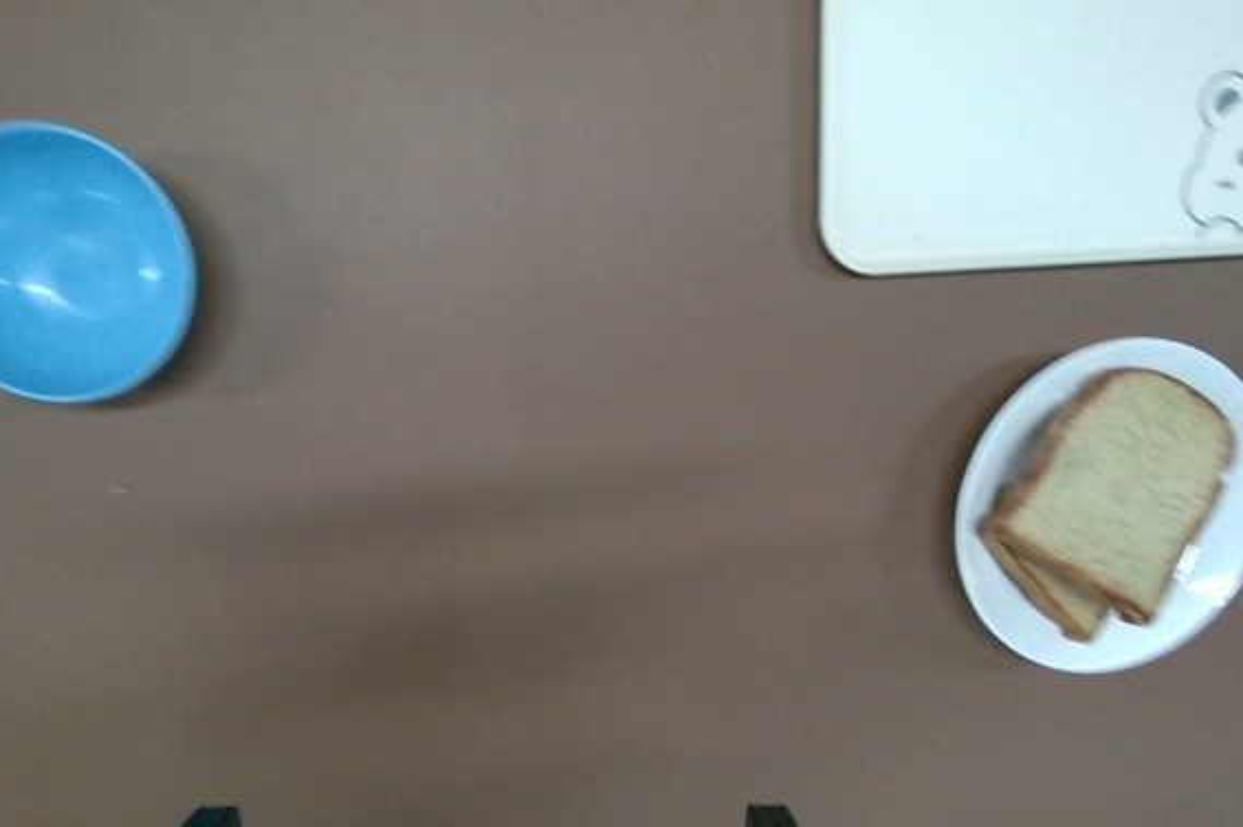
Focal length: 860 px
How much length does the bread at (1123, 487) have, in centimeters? 16.1 centimeters
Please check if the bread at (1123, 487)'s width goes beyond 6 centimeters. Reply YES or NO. YES
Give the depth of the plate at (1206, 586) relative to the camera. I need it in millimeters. 585 millimeters
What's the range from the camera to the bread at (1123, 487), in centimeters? 51.8 centimeters
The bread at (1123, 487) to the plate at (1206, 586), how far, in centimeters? 14.0 centimeters
